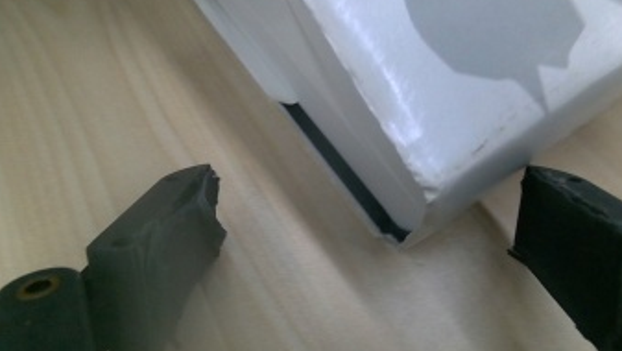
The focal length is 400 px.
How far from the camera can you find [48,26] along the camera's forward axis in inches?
5.76

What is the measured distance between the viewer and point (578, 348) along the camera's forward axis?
92mm

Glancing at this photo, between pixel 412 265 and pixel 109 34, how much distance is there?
0.424ft

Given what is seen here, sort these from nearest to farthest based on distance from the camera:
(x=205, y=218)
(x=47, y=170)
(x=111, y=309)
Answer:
(x=111, y=309), (x=205, y=218), (x=47, y=170)

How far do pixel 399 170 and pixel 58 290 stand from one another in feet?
0.201

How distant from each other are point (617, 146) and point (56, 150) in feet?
0.557

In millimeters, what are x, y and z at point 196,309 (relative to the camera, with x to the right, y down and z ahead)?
(-27, 32, 99)

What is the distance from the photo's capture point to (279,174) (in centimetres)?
11.6

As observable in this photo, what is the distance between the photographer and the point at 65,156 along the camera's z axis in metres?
0.120

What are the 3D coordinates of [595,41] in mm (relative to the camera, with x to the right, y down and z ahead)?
(62, -29, 84)

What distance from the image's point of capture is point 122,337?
0.064m

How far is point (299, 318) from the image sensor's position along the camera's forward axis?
0.319 feet

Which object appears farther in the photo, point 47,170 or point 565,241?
point 47,170

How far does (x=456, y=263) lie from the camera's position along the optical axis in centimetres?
10.3

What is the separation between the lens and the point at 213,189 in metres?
0.099

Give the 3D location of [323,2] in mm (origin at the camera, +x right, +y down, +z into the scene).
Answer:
(3, -36, 82)

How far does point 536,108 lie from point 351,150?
4.5 centimetres

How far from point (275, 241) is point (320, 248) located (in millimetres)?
12

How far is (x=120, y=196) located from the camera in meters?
0.114

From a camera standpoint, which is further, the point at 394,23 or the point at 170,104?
the point at 170,104

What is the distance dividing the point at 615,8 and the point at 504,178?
0.157 ft

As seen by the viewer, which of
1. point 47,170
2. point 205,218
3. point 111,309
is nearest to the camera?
point 111,309
